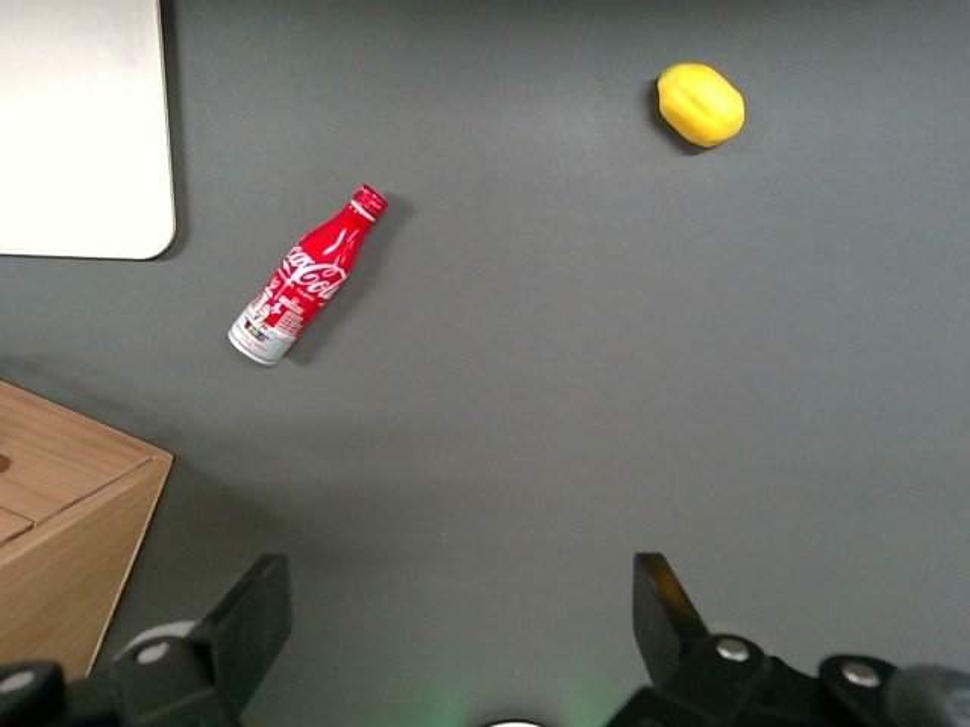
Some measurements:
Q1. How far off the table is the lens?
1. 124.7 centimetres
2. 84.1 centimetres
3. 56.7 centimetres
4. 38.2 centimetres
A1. 3. 56.7 centimetres

